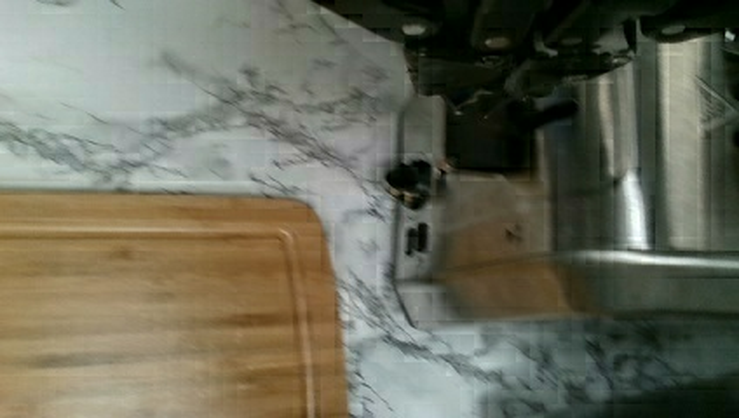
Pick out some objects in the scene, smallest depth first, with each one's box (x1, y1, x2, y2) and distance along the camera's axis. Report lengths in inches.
stainless steel sink: [396, 38, 739, 322]; 7.2 in
wooden cutting board: [0, 193, 347, 418]; 10.6 in

